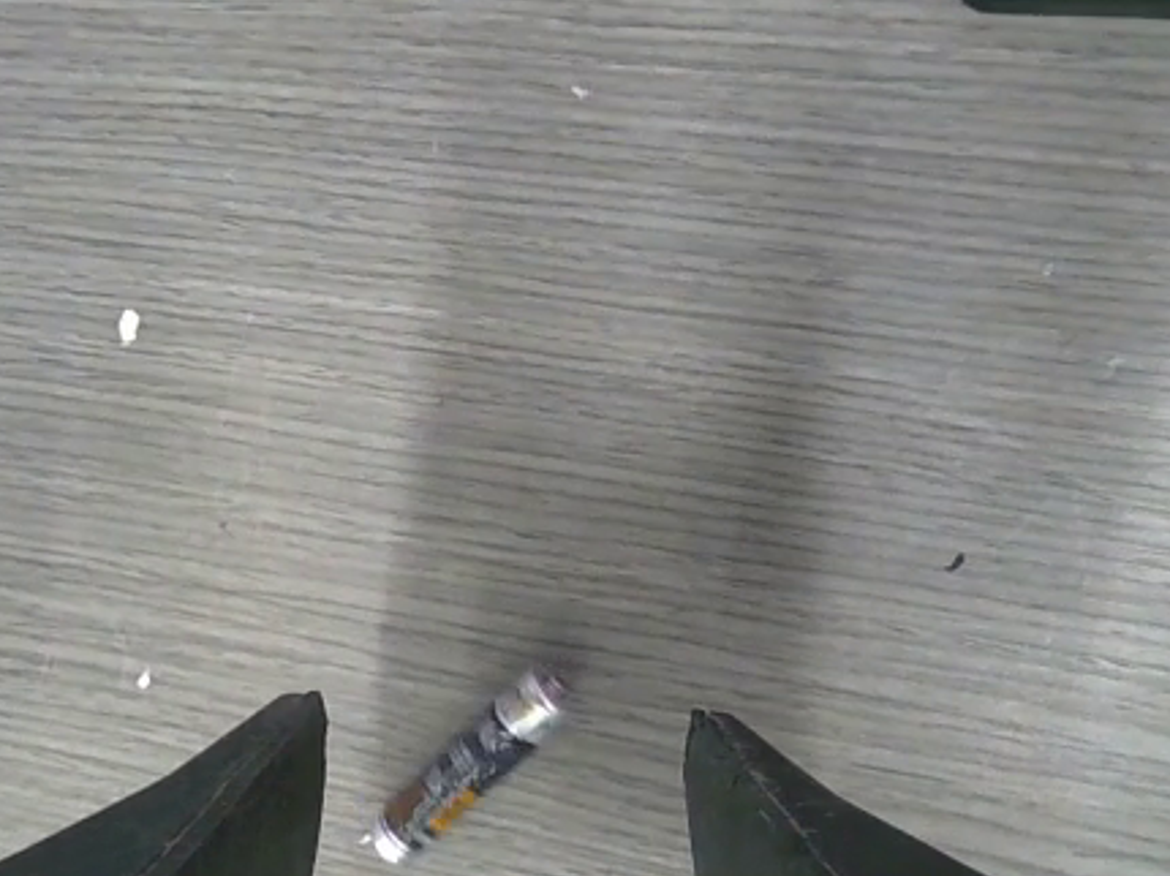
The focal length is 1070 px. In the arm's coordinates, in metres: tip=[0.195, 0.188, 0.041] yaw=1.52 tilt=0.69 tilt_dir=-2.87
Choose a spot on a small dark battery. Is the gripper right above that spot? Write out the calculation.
Small dark battery: pixel (526, 711)
Going straight down, the gripper lands at: (545, 676)
Gap right in the image ≈ -0.003 m
Gap up in the image ≈ -0.005 m
Image right, in the arm's axes = (cos(yaw), sin(yaw)) = (cos(1.52), sin(1.52)) = (0.051, 0.999)
Image up, in the arm's axes = (-sin(yaw), cos(yaw)) = (-0.999, 0.051)
Move = gap right * image right + gap up * image up = -0.003 * (0.051, 0.999) + (-0.005) * (-0.999, 0.051) = (0.005, -0.003) m
New position = tip + move = (0.195, 0.188) + (0.005, -0.003) = (0.200, 0.185) m
Length of the move = sqrt(0.005^2 + (-0.003)^2) = 0.006 m
Lined up (within 0.02 m)? 0.006 < 0.02, so yes
